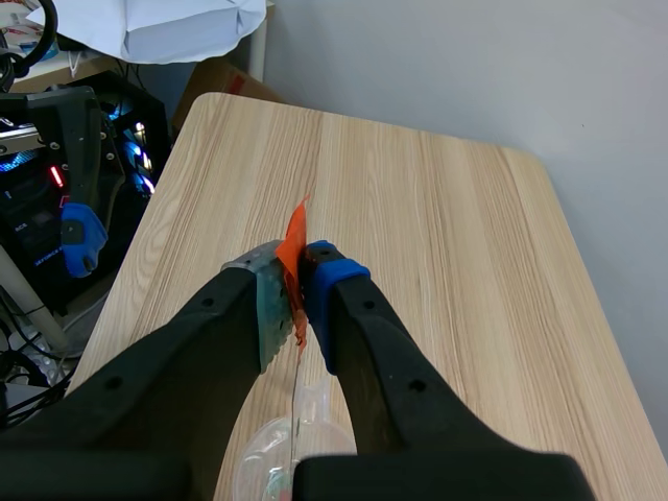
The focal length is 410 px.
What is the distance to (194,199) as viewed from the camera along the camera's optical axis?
51.5cm

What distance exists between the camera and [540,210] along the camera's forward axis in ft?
2.062

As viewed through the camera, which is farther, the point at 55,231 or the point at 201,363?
the point at 55,231

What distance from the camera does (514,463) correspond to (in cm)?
4.3

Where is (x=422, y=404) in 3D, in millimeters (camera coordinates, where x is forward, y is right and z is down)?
(61, 12, 23)

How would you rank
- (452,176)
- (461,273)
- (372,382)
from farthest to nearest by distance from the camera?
1. (452,176)
2. (461,273)
3. (372,382)

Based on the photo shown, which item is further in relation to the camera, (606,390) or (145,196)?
(145,196)

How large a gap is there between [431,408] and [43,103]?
216 mm

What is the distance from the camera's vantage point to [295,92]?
38.70 inches

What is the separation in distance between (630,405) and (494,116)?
495 millimetres

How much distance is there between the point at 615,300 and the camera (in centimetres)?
77.2

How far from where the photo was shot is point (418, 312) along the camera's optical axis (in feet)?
1.570

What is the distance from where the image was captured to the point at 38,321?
901 mm

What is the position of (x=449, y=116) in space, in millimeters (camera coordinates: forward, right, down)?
(775, 207, -251)

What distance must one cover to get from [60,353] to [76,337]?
0.165 feet

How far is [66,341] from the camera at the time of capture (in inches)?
40.08

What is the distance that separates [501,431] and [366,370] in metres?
0.407

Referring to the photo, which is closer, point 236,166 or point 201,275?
point 201,275

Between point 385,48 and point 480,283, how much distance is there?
19.77 inches

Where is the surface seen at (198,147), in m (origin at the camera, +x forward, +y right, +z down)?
(0.570, -0.198, -0.141)

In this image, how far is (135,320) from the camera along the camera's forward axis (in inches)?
16.12

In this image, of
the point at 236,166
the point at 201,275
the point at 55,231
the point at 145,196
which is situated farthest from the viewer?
the point at 145,196
